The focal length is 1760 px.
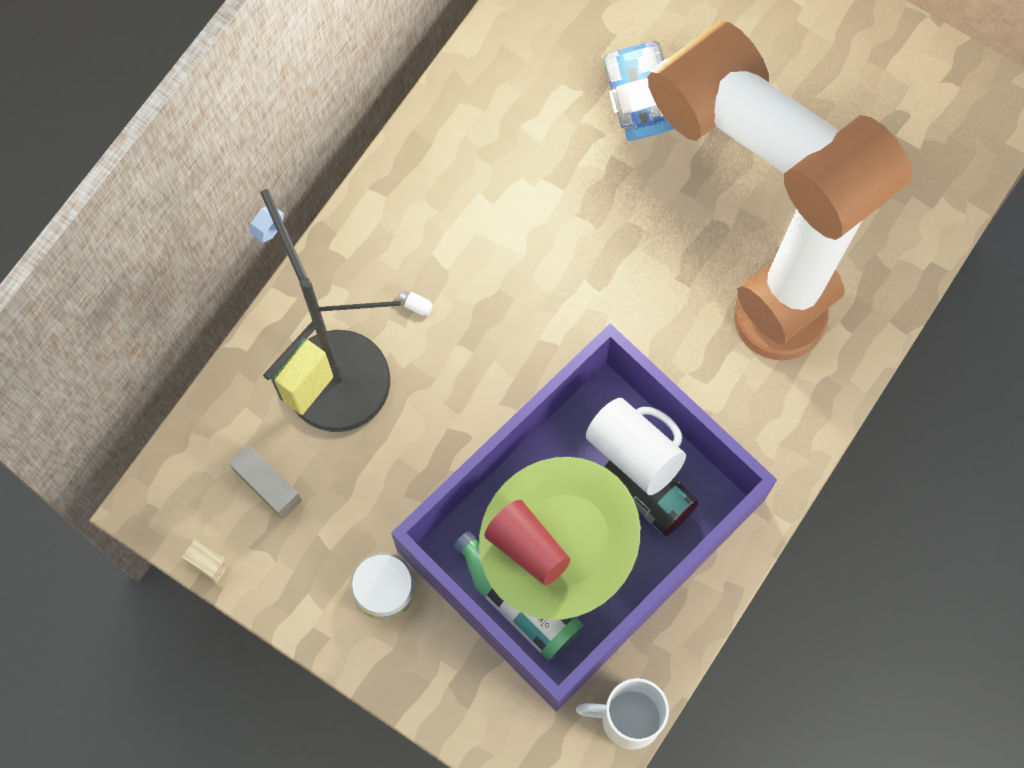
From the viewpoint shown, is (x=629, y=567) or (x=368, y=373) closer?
(x=629, y=567)

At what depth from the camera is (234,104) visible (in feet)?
7.202

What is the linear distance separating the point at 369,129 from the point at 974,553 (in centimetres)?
124.1

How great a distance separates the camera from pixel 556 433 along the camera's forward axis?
7.878 ft

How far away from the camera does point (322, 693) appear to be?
2916mm

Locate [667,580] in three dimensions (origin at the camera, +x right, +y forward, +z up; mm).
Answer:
(196, 2224, -248)

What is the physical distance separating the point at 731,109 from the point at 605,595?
2.070ft

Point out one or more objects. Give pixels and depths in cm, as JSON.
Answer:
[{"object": "block", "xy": [205, 560], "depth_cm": 231.3}, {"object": "mug", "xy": [631, 713], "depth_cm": 229.1}]

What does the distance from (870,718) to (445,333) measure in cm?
103.0

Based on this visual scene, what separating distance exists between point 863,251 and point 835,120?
0.204 meters

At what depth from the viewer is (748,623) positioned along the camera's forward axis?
9.674 ft

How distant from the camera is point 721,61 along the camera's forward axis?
2011mm

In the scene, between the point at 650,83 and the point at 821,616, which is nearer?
the point at 650,83

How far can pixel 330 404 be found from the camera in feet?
7.881

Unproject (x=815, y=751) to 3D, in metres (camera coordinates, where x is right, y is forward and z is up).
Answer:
(0.498, 2.888, -0.602)

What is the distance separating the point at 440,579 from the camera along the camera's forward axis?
7.300 feet

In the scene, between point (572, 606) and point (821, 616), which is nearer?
point (572, 606)

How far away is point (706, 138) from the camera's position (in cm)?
253.1
